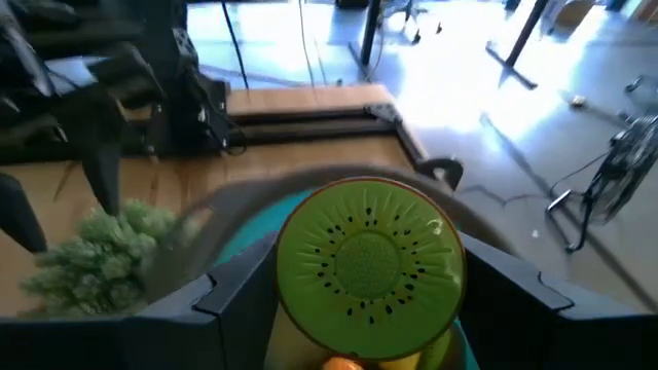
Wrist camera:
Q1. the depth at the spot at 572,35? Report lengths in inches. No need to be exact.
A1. 145 in

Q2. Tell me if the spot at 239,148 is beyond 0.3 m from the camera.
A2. yes

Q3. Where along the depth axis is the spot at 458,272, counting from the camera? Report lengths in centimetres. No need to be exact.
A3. 8 cm

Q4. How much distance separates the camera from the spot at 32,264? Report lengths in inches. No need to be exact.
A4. 15 in

